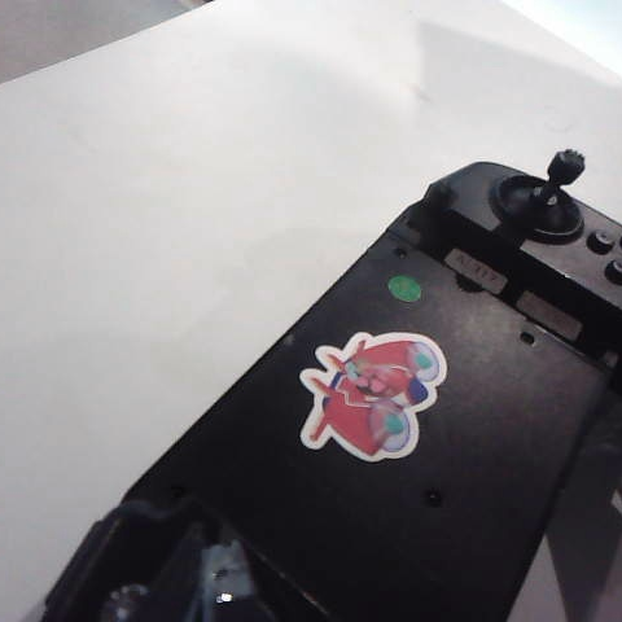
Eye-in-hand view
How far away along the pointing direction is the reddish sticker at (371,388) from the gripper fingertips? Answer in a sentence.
The fingertips would come level with the reddish sticker at (371,388) after a forward move of 63 millimeters.

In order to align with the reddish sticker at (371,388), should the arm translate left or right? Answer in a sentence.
Compared with the jaws, the reddish sticker at (371,388) is off to the right.

